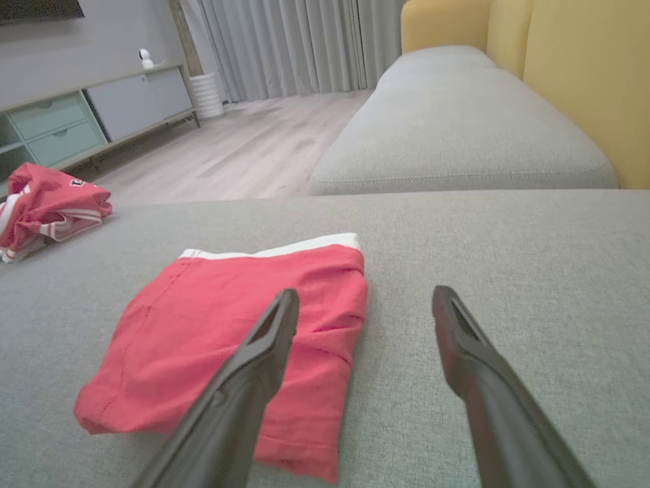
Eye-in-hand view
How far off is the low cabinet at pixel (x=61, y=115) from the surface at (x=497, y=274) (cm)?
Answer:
249.3 cm
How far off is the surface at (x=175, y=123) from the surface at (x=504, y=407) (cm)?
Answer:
374.9 cm
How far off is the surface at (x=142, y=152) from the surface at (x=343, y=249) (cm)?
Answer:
285.6 cm
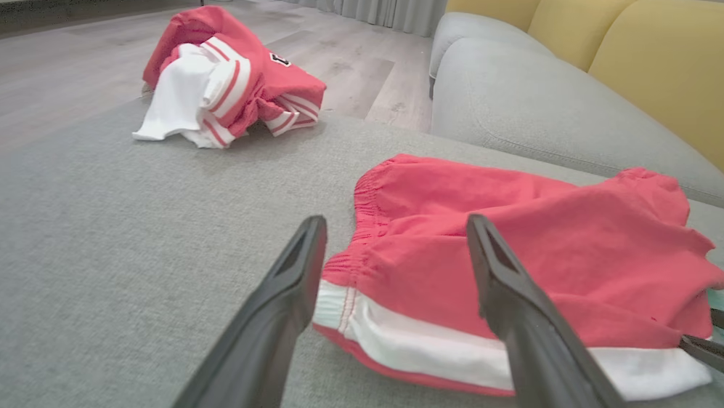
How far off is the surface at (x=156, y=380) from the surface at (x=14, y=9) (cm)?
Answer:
258.7 cm
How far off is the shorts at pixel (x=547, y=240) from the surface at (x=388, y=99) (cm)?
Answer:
154.2 cm
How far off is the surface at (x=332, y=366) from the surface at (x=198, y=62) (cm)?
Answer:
29.9 cm
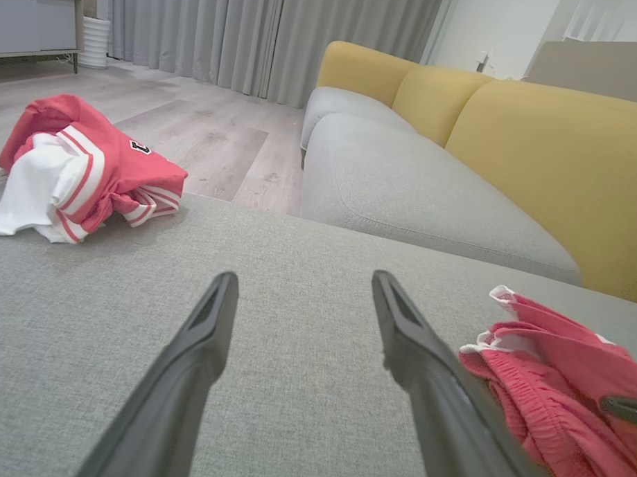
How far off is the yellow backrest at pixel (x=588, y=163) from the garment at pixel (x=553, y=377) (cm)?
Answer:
83.6 cm
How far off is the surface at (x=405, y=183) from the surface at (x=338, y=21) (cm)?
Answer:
317.4 cm
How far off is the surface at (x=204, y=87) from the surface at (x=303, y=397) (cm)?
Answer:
352.3 cm
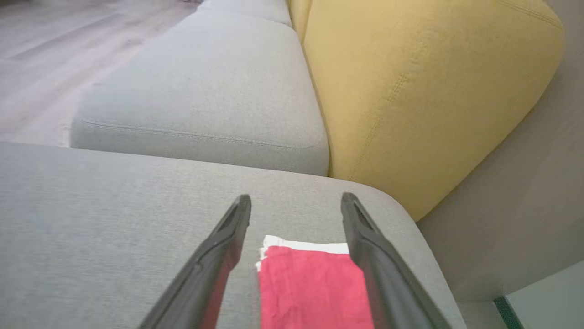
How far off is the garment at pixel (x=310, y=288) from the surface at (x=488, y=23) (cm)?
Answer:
43.4 cm
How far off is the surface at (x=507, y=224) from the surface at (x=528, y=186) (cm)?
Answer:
9.3 cm
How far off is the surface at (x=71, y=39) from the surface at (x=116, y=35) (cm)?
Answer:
27.7 cm
